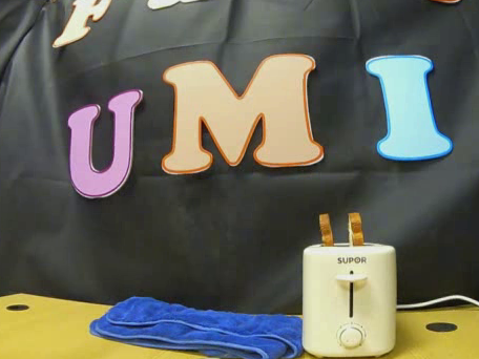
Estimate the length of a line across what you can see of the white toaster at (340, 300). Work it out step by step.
True size ≈ 12.6 cm
Edges: (303, 300), (395, 300)
Size in pixels = 395 − 303 = 92 px
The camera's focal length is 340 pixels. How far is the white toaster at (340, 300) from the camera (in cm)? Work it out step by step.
Distance from the camera = focal length × true size / size in pixels = 340 × 12.6 / 92 = 46.6 cm
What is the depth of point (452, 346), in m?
0.439
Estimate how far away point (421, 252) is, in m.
0.683
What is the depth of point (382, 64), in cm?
71.4
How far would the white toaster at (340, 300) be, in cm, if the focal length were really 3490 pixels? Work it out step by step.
Distance from the camera = focal length × true size / size in pixels = 3490 × 12.6 / 92 = 478.0 cm
